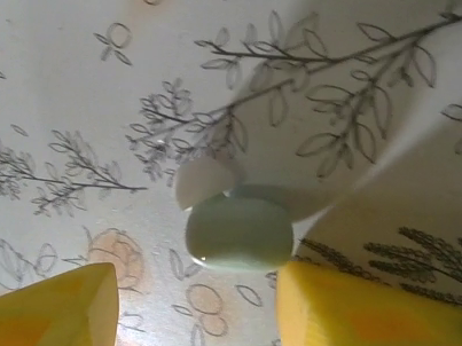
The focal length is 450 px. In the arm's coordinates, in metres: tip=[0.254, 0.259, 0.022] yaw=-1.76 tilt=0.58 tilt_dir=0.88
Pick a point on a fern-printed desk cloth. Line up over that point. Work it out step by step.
Fern-printed desk cloth: pixel (63, 20)
Spot straight below the gripper: (217, 265)
Gap right in the picture ~ -0.039 m
Gap up in the picture ~ 0.056 m
Picture right, in the arm's axes = (cos(yaw), sin(yaw)) = (cos(-1.76), sin(-1.76)) = (-0.188, -0.982)
Picture up, in the arm's axes = (-sin(yaw), cos(yaw)) = (0.982, -0.188)
Move = gap right * picture right + gap up * picture up = -0.039 * (-0.188, -0.982) + 0.056 * (0.982, -0.188) = (0.062, 0.028) m
Goal = tip + move = (0.254, 0.259) + (0.062, 0.028) = (0.316, 0.287) m
Distance to move = sqrt(0.062**2 + 0.028**2) = 0.068 m
Lined up before the move (within 0.02 m)? 0.068 >= 0.02, so no
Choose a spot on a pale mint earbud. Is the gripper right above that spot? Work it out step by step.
Pale mint earbud: pixel (239, 234)
Spot straight below the gripper: (217, 265)
Gap right in the picture ~ 0.010 m
Gap up in the picture ~ 0.013 m
Picture right, in the arm's axes = (cos(yaw), sin(yaw)) = (cos(-1.76), sin(-1.76)) = (-0.188, -0.982)
Picture up, in the arm's axes = (-sin(yaw), cos(yaw)) = (0.982, -0.188)
Move = gap right * picture right + gap up * picture up = 0.010 * (-0.188, -0.982) + 0.013 * (0.982, -0.188) = (0.011, -0.012) m
Goal = tip + move = (0.254, 0.259) + (0.011, -0.012) = (0.265, 0.247) m
Distance to move = sqrt(0.011**2 + (-0.012)**2) = 0.016 m
Lined up (within 0.02 m)? 0.016 < 0.02, so yes
